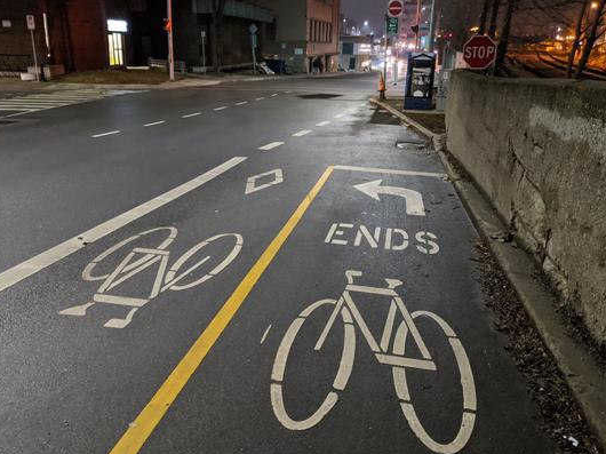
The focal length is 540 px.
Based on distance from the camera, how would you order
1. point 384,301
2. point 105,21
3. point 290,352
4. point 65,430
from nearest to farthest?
1. point 65,430
2. point 290,352
3. point 384,301
4. point 105,21

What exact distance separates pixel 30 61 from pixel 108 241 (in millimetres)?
34612

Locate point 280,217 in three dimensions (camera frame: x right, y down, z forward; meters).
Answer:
(-0.31, -0.13, 7.53)

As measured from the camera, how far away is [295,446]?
313cm

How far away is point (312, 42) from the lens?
7350cm

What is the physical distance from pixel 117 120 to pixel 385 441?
16371mm

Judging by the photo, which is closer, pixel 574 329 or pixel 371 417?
pixel 371 417

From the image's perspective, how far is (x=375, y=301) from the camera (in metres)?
5.02

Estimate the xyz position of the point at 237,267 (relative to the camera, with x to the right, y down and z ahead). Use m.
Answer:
(-0.71, 0.43, 5.75)

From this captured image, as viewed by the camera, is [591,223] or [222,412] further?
[591,223]

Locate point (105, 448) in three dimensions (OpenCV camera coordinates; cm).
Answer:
(-114, 128, 305)

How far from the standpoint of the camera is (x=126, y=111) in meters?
20.1

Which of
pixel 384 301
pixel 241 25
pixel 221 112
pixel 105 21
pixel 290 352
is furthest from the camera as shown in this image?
pixel 241 25

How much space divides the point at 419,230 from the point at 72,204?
5037 millimetres

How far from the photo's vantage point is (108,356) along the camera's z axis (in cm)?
398

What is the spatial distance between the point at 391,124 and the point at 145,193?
39.3ft

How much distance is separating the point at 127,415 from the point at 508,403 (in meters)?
2.51

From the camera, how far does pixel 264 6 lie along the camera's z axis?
69.3 meters

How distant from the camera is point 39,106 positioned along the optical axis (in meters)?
21.3

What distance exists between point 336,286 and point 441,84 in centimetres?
2575

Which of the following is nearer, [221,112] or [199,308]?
[199,308]

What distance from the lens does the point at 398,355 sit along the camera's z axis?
162 inches

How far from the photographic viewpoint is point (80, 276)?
5348 mm
